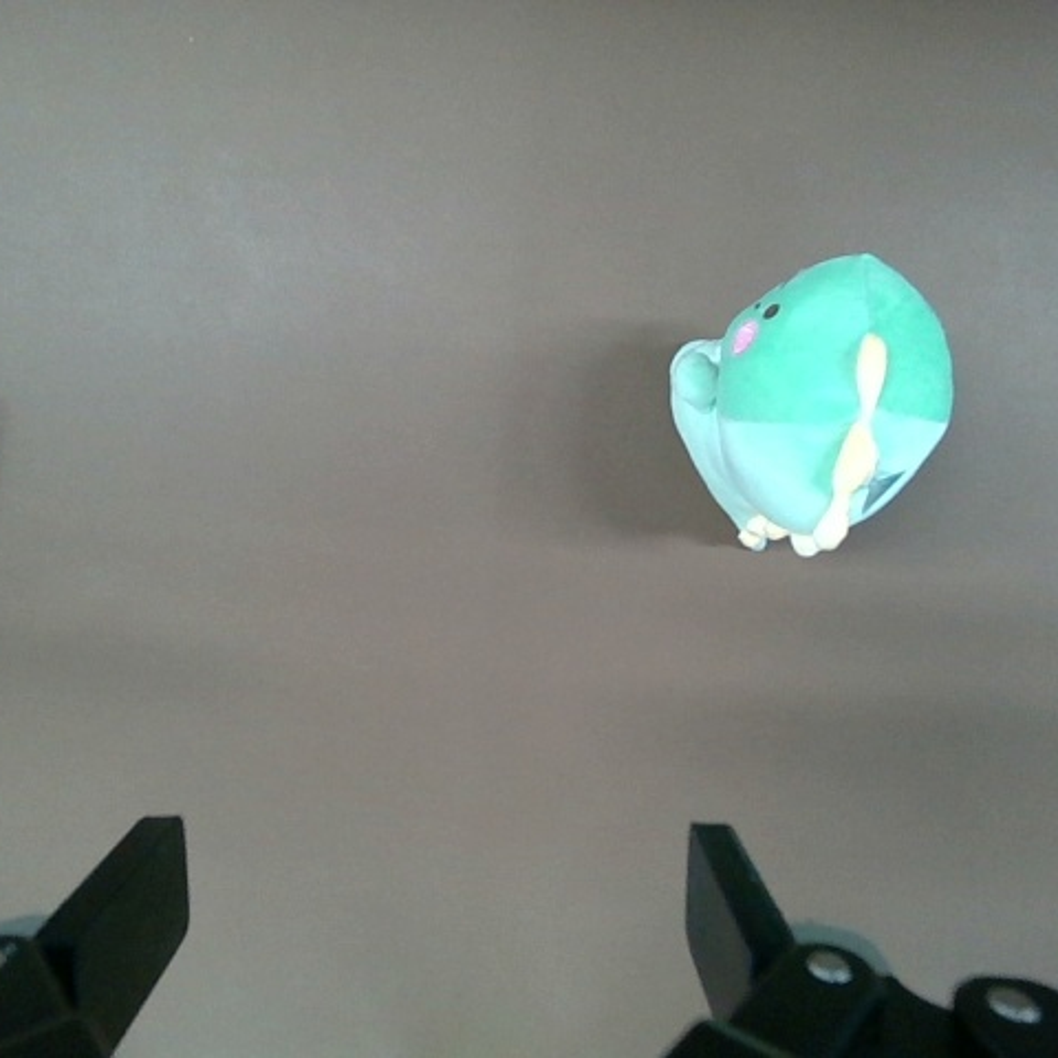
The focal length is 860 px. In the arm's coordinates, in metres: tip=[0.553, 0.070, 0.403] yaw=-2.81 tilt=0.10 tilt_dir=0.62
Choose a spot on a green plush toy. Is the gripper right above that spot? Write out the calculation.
Green plush toy: at (812, 413)
Going straight down, the gripper lands at: (535, 535)
Error right in the image ≈ 0.127 m
Error up in the image ≈ 0.079 m
Image right, in the arm's axes = (cos(yaw), sin(yaw)) = (cos(-2.81), sin(-2.81)) = (-0.946, -0.326)
Image up, in the arm's axes = (-sin(yaw), cos(yaw)) = (0.326, -0.946)
Move = error right * image right + error up * image up = 0.127 * (-0.946, -0.326) + 0.079 * (0.326, -0.946) = (-0.094, -0.116) m
New position = tip + move = (0.553, 0.070) + (-0.094, -0.116) = (0.459, -0.046) m
Distance to move = sqrt((-0.094)^2 + (-0.116)^2) = 0.149 m
Lined up (within 0.02 m)? 0.149 >= 0.02, so no
